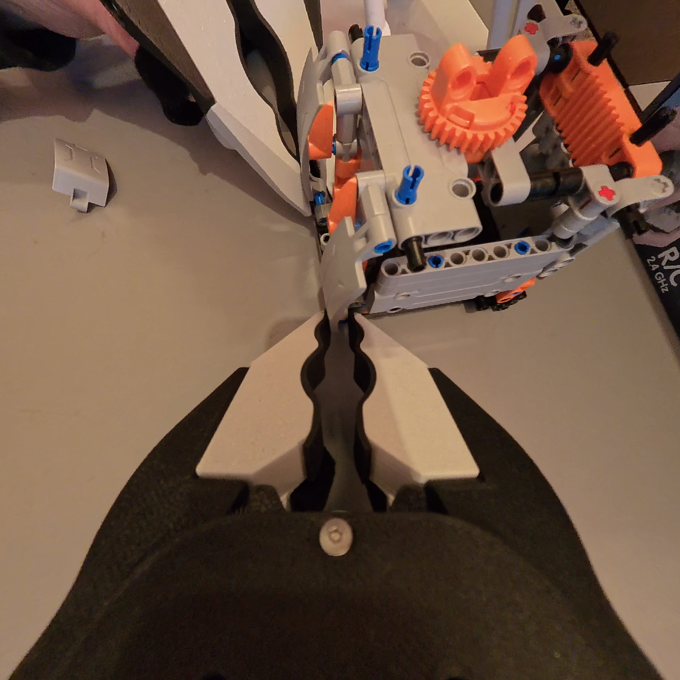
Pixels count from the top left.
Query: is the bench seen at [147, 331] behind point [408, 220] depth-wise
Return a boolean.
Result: true
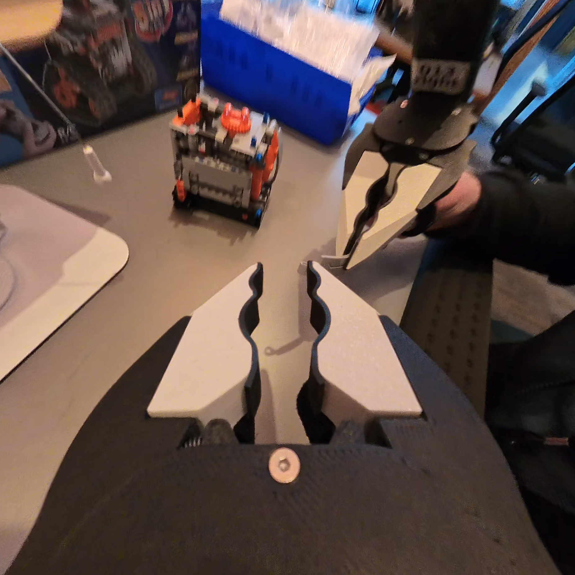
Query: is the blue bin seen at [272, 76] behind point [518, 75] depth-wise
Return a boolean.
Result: false
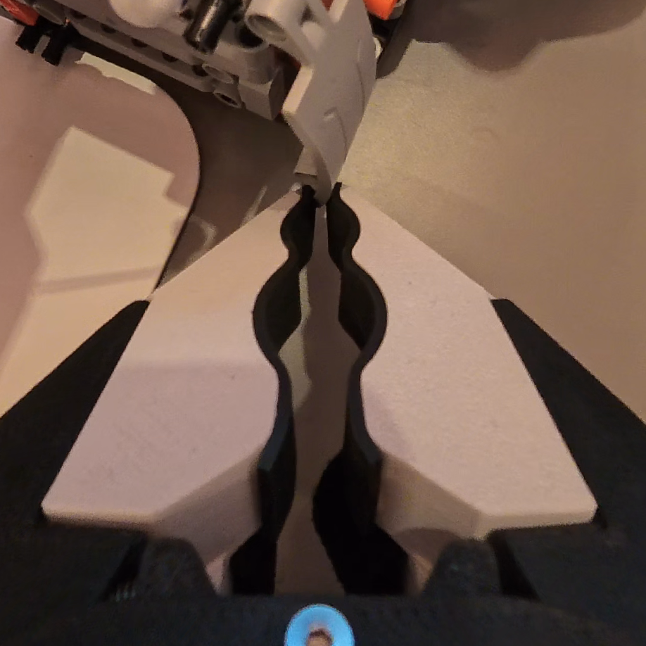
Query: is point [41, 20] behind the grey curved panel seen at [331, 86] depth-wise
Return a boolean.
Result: true
